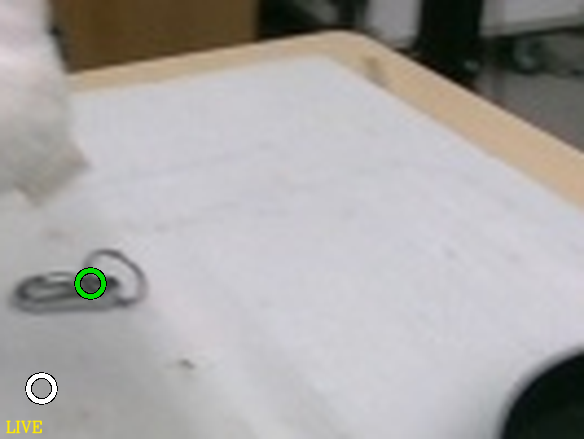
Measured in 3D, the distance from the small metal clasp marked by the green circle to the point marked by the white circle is 7.1 cm.
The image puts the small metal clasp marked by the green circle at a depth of 43.1 cm.
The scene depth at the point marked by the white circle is 37.2 cm.
